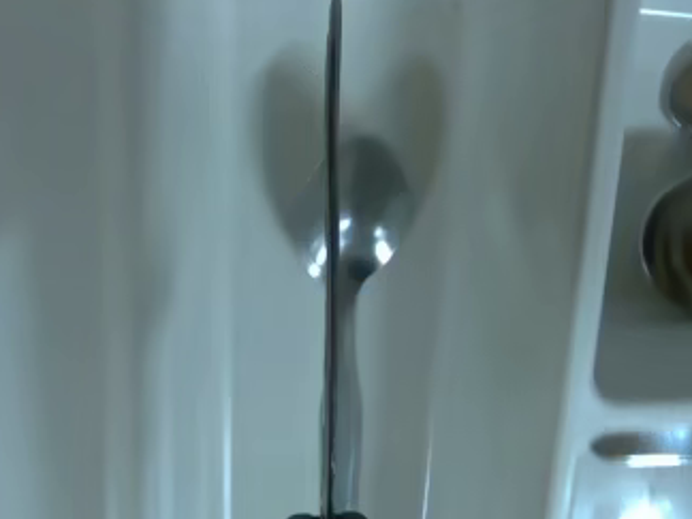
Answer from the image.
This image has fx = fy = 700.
**What is the depth value of the spot at pixel (417, 244)? A rough figure will do. Answer in a sentence.**
Its depth is about 0.18 m.

**please estimate depth for the spot at pixel (466, 406)
A rough figure will do. Answer in a sentence.**
Its depth is about 0.17 m.

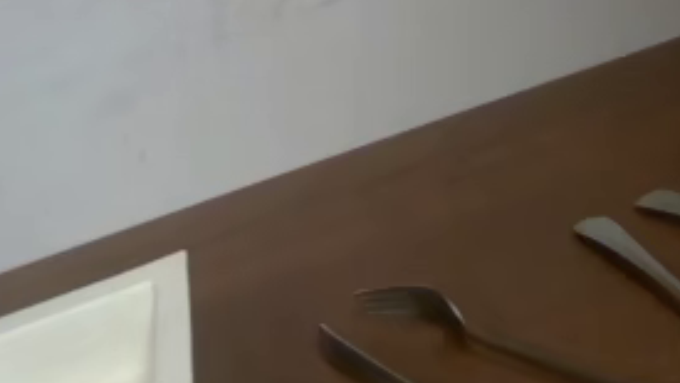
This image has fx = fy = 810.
**What is the depth value of the spot at pixel (75, 174)? A rough figure will do. Answer in a sentence.**
Its depth is about 0.60 m.

**please estimate depth for the spot at pixel (352, 75)
A rough figure will do. Answer in a sentence.**
Its depth is about 0.60 m.

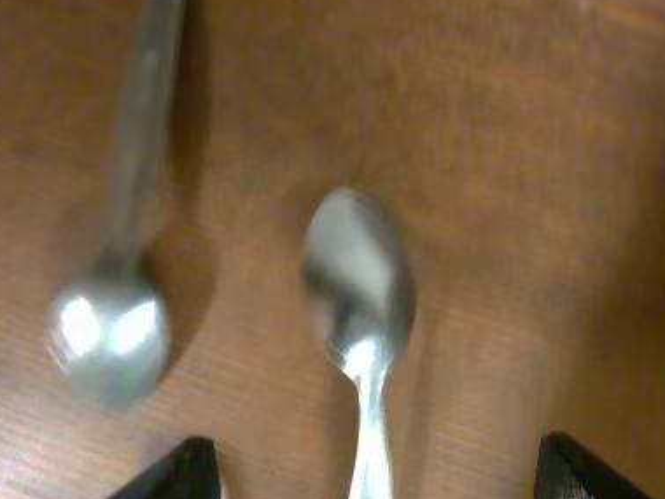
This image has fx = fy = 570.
**What is the depth value of the spot at pixel (65, 268)? A rough figure will do. Answer in a sentence.**
Its depth is about 0.16 m.

**please estimate depth for the spot at pixel (340, 445)
A rough figure will do. Answer in a sentence.**
Its depth is about 0.15 m.

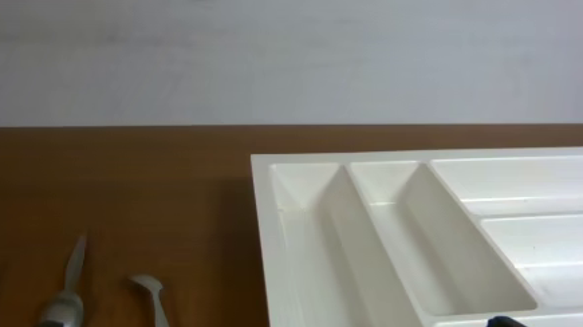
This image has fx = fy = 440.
**What is the depth value of the spot at pixel (500, 306)? A rough figure will do. Answer in a sentence.**
Its depth is about 0.31 m.

**please estimate depth for the spot at pixel (459, 136)
A rough figure will do. Answer in a sentence.**
Its depth is about 0.62 m.

